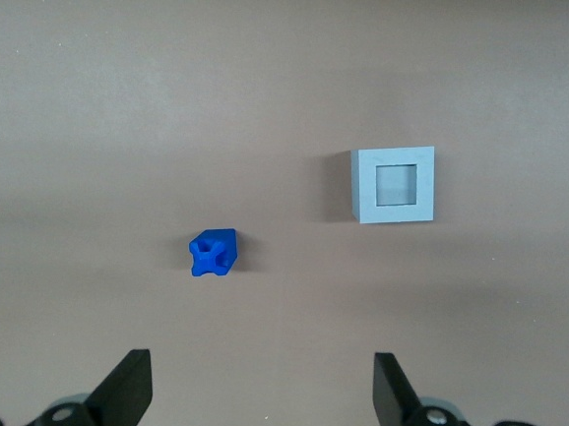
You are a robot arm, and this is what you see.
Query: Along the viewing direction, how far away is the surface at [543, 393]?
Result: approximately 581 millimetres
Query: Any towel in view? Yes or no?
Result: no
Query: If I drew a straight line from the brown table at pixel [93, 102] to the surface at [104, 286], how long would it be? (Use "null" if it's out of view.)
Result: approximately 271 millimetres
Query: Find the distance between the surface at [115, 21] and the camera.
Result: approximately 519 millimetres
